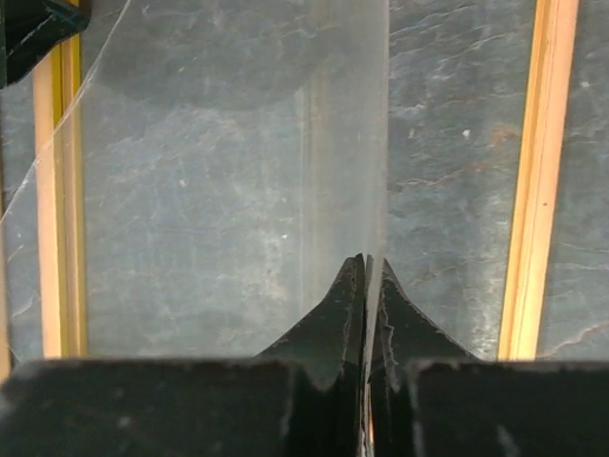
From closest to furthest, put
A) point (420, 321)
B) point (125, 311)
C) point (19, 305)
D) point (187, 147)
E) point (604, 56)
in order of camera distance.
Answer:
point (420, 321)
point (604, 56)
point (187, 147)
point (125, 311)
point (19, 305)

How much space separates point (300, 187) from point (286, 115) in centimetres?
4.7

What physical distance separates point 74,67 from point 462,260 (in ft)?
0.950

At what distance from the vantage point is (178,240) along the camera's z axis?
0.368 metres

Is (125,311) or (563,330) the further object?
(125,311)

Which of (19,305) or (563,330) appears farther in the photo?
(19,305)

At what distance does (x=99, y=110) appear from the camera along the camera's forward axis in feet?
1.205

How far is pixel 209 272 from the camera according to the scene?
365 mm

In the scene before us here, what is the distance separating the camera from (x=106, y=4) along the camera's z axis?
0.351 meters

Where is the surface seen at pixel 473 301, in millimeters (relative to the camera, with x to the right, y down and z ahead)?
(108, 47, 314)

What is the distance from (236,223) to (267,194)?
30 millimetres

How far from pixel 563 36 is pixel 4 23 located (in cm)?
29.9

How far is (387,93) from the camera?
0.307 m

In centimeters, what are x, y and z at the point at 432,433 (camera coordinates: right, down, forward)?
(0.8, 1.2, 3.1)

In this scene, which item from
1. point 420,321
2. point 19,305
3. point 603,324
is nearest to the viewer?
point 420,321

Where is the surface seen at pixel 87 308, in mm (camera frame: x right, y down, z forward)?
(-156, 58, 400)

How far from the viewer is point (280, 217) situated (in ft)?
1.124

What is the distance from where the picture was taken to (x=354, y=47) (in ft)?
1.011

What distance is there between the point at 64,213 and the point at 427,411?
401 millimetres

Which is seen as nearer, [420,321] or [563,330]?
[420,321]

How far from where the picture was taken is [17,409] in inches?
1.37

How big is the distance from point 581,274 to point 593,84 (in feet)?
0.371

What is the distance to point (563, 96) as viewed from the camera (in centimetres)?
27.7
